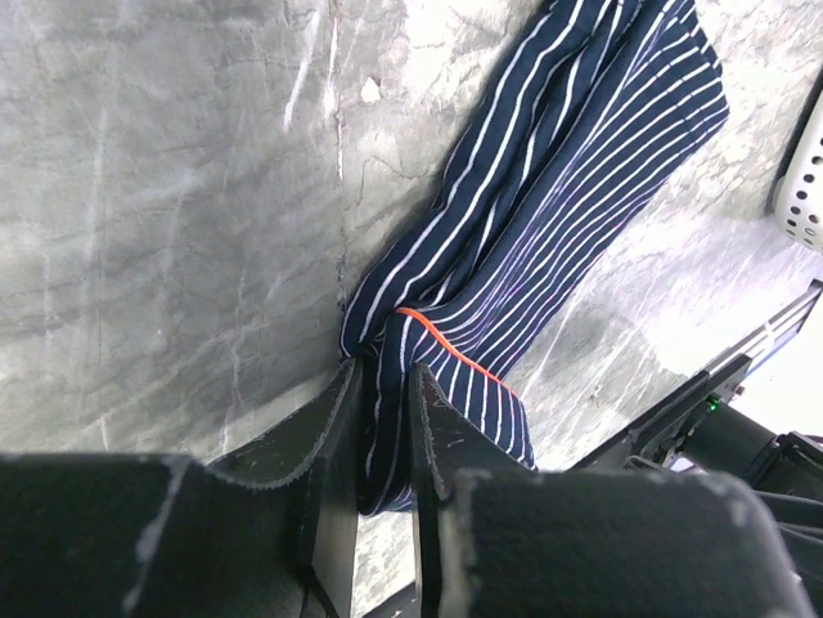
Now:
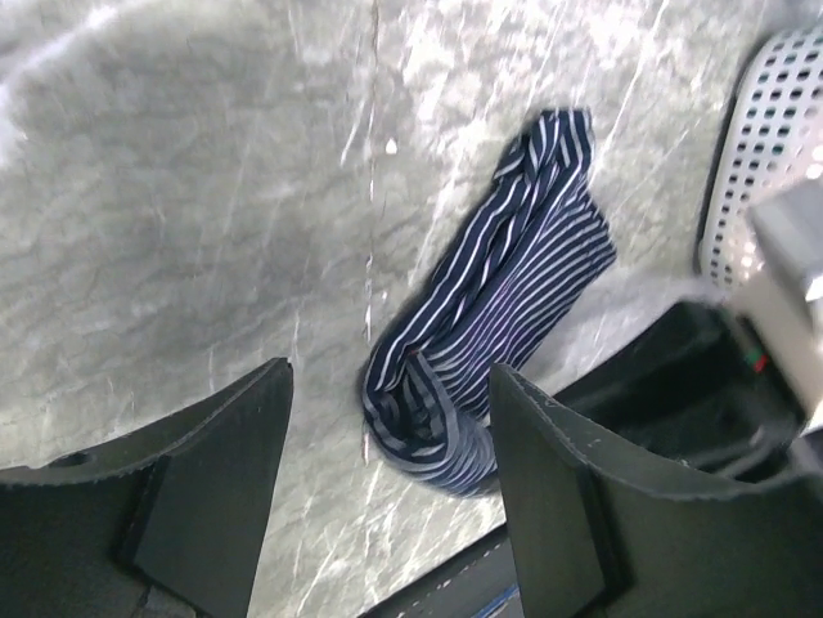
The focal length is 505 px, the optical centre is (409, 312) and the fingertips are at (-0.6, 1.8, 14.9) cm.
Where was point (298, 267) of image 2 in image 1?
[229, 290]
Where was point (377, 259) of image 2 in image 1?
[353, 260]
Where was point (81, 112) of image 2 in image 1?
out of view
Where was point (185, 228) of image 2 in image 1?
[10, 264]
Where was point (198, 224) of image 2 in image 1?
[34, 253]
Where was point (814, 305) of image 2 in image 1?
out of view
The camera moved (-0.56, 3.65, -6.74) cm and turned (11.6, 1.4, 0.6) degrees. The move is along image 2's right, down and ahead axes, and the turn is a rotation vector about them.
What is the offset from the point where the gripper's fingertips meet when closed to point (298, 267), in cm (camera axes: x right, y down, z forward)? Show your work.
In image 1: (229, 290)
Lens distortion: small
Without the rotation = (229, 290) rotated by (-11.6, -1.4, -0.6) degrees = (213, 395)
Disparity in y = 395 - 267 = 128 px
Pixels from centre = 395 - 312 = 83 px
Depth = (focal length · move down - pixels from centre · move ahead) / disparity = (505 · 3.65 - 83 · (-6.74)) / 128 = (1843.25 - (-559.42)) / 128 = 2402.67 / 128 = 18.8 cm
Right of the camera = (x - centre x) · depth / focal length = (298 - 409) · 18.8 / 505 = -4.1 cm
Down from the camera = (y - centre y) · depth / focal length = (267 - 312) · 18.8 / 505 = -1.7 cm
Offset = (right, down, depth) - fingertips = (-4.1, -1.7, 18.8) - (-0.6, 1.8, 14.9) = (-3.5, -3.5, 3.9) cm
Is that point where the fingertips would close? no
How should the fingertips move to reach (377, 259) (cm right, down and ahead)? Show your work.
In image 1: (353, 260)
Lens distortion: small
Without the rotation = (353, 260) rotated by (-11.6, -1.4, -0.6) degrees = (340, 363)
Disparity in y = 363 - 259 = 104 px
Pixels from centre = 363 - 312 = 51 px
Depth = (focal length · move down - pixels from centre · move ahead) / disparity = (505 · 3.65 - 51 · (-6.74)) / 104 = (1843.25 - (-343.74)) / 104 = 2186.99 / 104 = 21.0 cm
Right of the camera = (x - centre x) · depth / focal length = (377 - 409) · 21.0 / 505 = -1.3 cm
Down from the camera = (y - centre y) · depth / focal length = (259 - 312) · 21.0 / 505 = -2.2 cm
Offset = (right, down, depth) - fingertips = (-1.3, -2.2, 21.0) - (-0.6, 1.8, 14.9) = (-0.7, -4.0, 6.1) cm
Is that point where the fingertips would close? no
